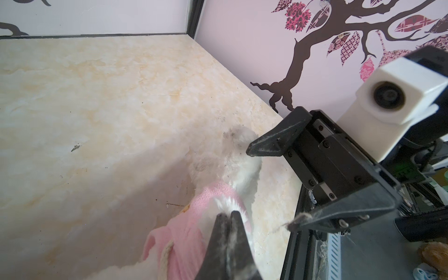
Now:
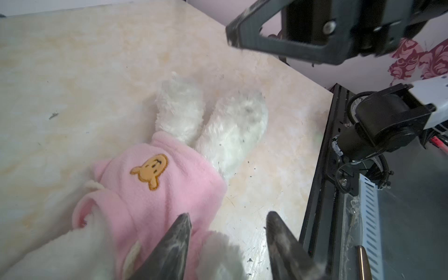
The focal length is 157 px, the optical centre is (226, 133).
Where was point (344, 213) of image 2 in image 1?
[315, 257]
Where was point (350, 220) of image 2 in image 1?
[319, 263]
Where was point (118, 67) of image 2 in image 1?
[135, 102]
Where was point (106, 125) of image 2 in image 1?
[123, 161]
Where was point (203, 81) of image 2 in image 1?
[207, 122]
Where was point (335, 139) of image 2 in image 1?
[311, 188]
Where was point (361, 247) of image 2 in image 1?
out of view
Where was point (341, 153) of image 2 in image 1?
[315, 202]
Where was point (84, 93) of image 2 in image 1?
[104, 127]
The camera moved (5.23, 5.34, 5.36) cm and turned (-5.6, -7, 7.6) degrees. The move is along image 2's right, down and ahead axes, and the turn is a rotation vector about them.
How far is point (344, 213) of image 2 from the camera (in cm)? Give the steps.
In image 1: (315, 257)
Lens distortion: small, but non-square pixels can throw off triangulation
Depth ≈ 27.9 cm
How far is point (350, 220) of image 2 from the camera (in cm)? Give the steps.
In image 1: (319, 263)
Lens distortion: small, but non-square pixels can throw off triangulation
Depth ≈ 27.3 cm
